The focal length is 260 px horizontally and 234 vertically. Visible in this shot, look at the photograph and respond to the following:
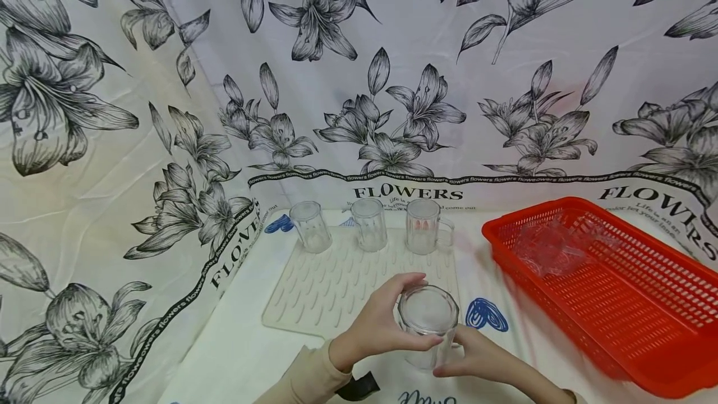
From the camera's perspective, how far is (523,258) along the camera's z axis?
1.905 ft

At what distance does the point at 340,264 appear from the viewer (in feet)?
2.062

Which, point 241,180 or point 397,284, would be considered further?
point 241,180

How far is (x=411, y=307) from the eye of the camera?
1.080 feet

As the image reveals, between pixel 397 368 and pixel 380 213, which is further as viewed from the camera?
pixel 380 213

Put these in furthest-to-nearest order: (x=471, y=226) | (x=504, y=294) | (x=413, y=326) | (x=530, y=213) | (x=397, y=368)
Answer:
(x=471, y=226) > (x=530, y=213) > (x=504, y=294) > (x=397, y=368) > (x=413, y=326)

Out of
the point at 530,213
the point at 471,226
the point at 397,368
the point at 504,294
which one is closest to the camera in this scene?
the point at 397,368

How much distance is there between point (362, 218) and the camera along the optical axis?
0.589 m

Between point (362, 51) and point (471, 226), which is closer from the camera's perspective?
point (362, 51)

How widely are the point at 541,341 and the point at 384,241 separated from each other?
14.24 inches

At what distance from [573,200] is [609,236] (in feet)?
0.332

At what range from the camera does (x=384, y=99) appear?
51.2 cm

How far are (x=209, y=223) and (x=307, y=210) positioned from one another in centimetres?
20.5

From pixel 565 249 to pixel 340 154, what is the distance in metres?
0.519

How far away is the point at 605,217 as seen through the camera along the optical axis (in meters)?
0.549

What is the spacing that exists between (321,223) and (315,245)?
0.218ft

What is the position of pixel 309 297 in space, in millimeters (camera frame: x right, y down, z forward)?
(-123, 229, 570)

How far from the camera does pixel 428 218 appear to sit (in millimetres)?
576

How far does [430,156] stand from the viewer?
1.978 feet

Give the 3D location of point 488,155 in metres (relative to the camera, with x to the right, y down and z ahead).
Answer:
(0.273, -0.114, 0.585)

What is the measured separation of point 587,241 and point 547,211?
0.356ft

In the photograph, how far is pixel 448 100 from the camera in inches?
20.01

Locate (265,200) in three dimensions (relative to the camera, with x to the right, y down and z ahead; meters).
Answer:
(-0.306, -0.004, 0.798)
